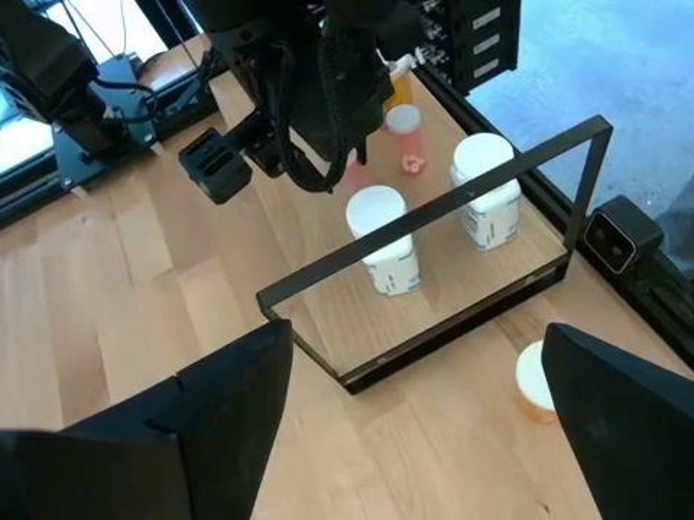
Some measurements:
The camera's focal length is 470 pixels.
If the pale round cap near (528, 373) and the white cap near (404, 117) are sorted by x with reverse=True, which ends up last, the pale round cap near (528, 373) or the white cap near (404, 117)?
the white cap
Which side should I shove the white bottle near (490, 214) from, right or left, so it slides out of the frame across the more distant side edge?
right
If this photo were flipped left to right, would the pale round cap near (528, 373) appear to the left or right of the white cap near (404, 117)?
left
